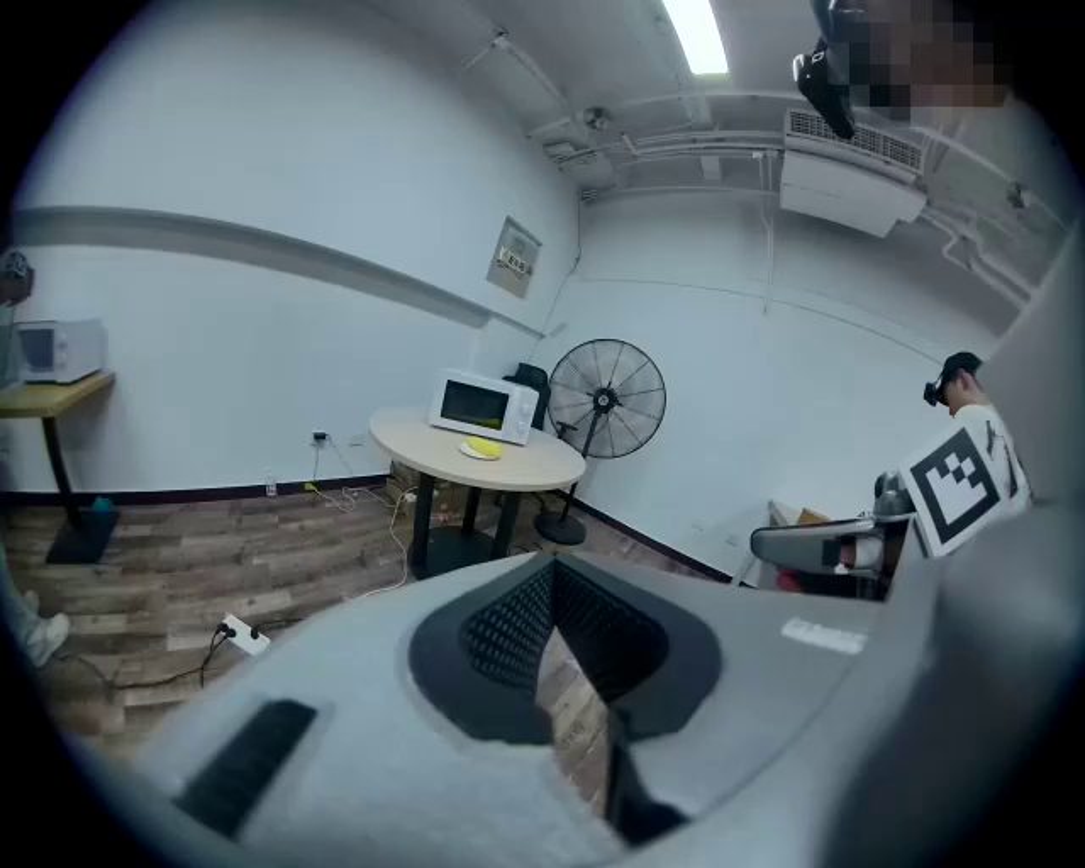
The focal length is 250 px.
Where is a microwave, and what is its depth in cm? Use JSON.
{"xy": [468, 402], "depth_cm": 105.8}
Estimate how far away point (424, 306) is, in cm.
158.5
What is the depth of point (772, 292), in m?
1.373
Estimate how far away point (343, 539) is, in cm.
111.3
